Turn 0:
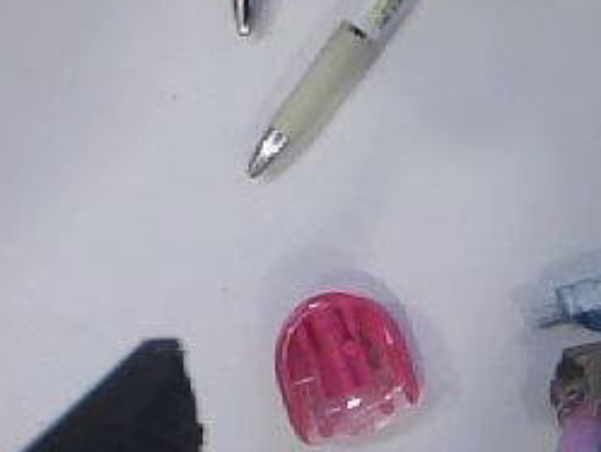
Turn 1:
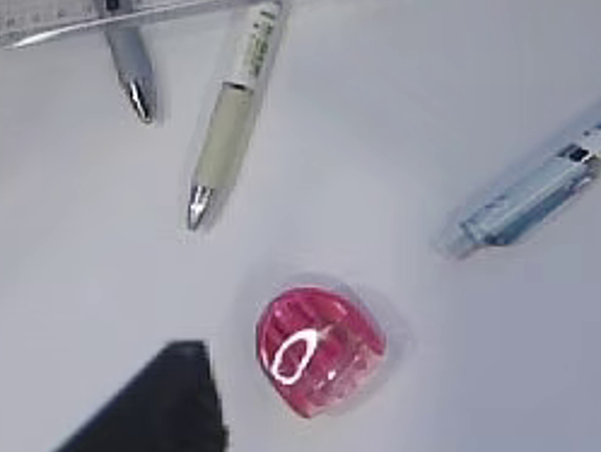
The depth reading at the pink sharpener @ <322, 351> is 40.2 centimeters.
